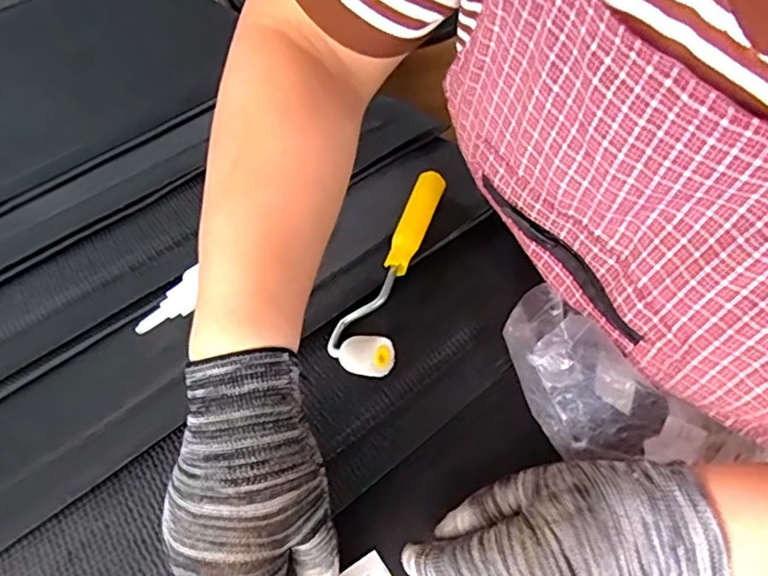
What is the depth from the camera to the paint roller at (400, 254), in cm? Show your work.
Edge pixels: (423, 172), (364, 377)
True size parallel to the image plane ~ 16.0 cm
Size in the image = sqrt((423 - 364)**2 + (377 - 172)**2) = 213 px
Focal length ~ 580 px
Distance from the camera = focal length * true size / size in the image = 580 * 16.0 / 213 = 43.6 cm
